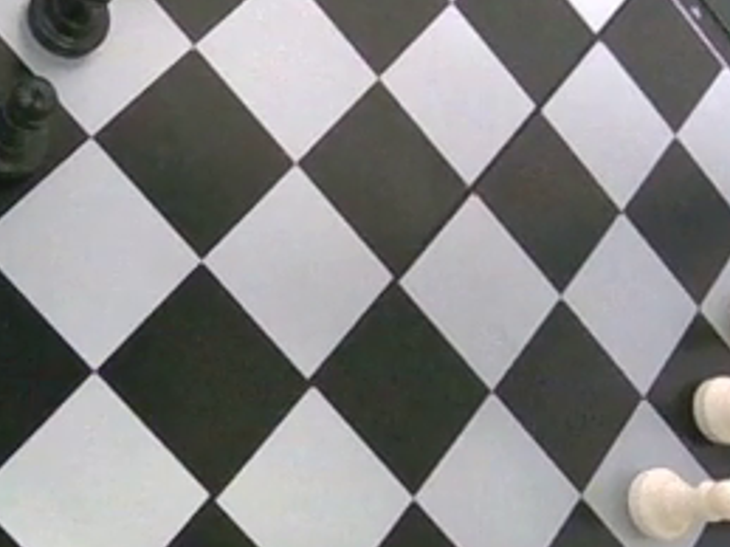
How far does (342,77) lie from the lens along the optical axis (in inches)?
9.51

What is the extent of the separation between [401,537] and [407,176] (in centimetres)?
7.6

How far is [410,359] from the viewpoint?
0.768 feet

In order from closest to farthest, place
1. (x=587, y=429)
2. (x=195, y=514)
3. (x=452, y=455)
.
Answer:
1. (x=195, y=514)
2. (x=452, y=455)
3. (x=587, y=429)

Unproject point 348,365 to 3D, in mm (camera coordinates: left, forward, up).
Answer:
(4, 225, -18)

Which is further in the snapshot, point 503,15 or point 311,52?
point 503,15

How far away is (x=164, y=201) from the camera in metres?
0.210

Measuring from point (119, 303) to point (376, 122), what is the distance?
0.074m

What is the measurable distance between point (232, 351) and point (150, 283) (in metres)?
0.021

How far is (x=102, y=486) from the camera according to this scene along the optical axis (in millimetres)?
190

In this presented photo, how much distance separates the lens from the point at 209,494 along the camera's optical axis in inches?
7.92

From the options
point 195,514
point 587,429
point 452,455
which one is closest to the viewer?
point 195,514

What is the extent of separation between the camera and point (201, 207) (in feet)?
0.702

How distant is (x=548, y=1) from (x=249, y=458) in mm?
142

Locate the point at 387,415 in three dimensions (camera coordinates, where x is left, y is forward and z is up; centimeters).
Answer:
(-0.4, 22.7, -2.9)

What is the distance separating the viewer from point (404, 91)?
250 millimetres

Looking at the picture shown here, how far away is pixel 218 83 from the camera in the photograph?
223mm

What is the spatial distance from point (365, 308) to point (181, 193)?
0.045 m

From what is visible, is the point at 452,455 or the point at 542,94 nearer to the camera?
the point at 452,455

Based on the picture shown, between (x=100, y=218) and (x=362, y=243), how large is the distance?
0.058 metres

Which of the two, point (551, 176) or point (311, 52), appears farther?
point (551, 176)

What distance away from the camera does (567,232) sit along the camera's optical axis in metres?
0.268

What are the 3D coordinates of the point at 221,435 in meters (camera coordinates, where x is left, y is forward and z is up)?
(0.027, 0.205, -0.030)
